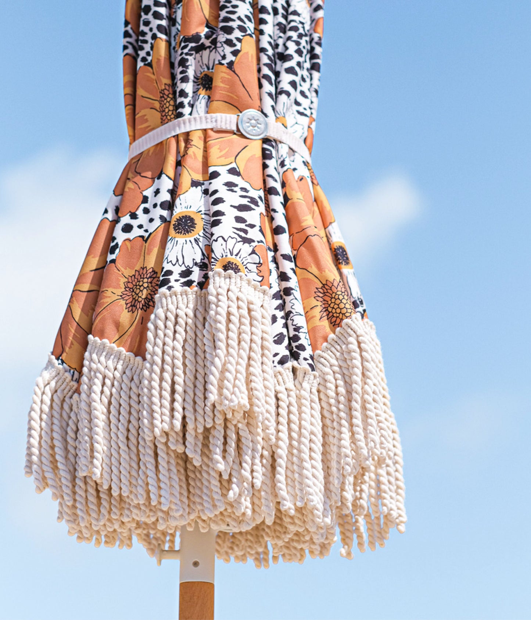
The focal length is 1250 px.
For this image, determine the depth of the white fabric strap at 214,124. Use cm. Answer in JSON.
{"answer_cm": 129}
